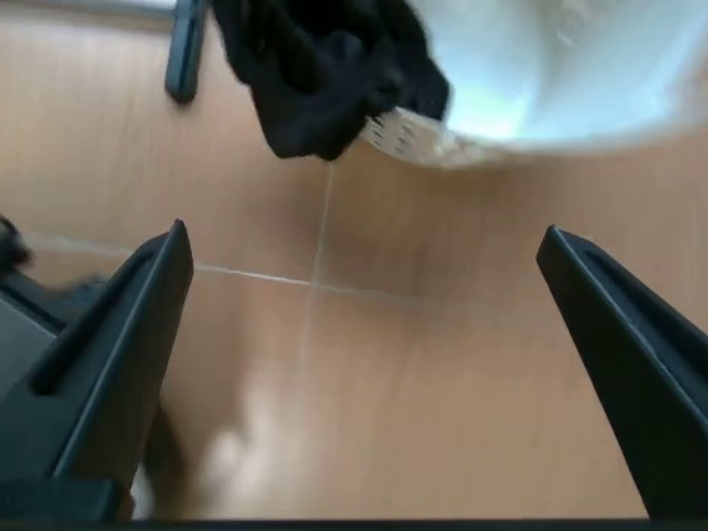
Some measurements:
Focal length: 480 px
> Would you say the surface at 515,345 sits under 120 cm away from the camera?
Yes.
> What is the Euclidean distance between the surface at 477,46 and the surface at 515,345? Report lengths in cm.
42
> Depth of the surface at 584,449 from the viewer? Report lengths in cm.
72
